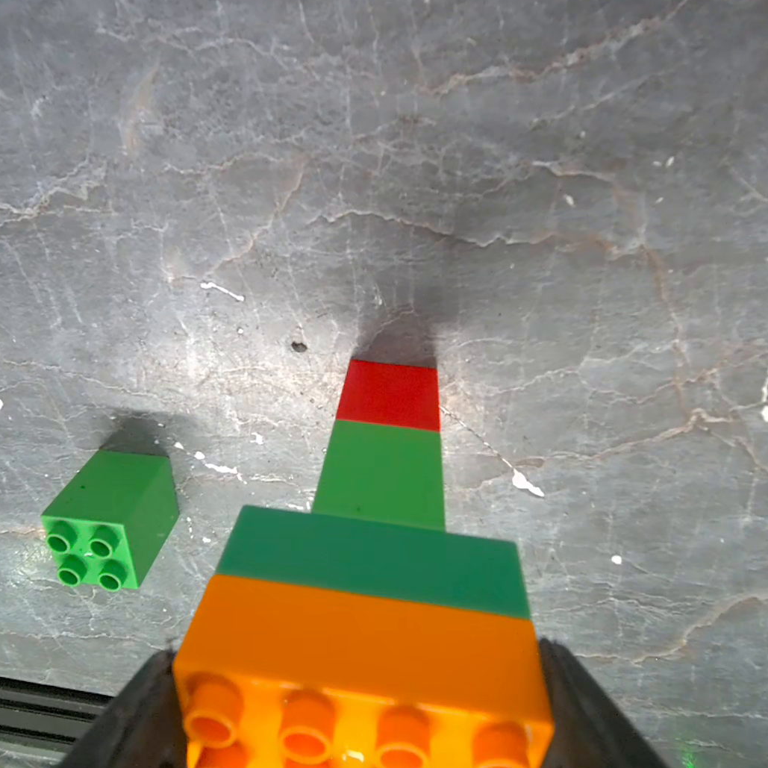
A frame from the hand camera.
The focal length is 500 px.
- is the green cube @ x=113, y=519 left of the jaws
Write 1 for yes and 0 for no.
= 1
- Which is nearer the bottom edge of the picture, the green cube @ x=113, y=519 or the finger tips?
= the finger tips
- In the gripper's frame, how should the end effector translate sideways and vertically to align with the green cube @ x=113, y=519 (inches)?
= left: 3.6, down: 1.3
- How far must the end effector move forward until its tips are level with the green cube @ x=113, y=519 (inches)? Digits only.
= 3.1
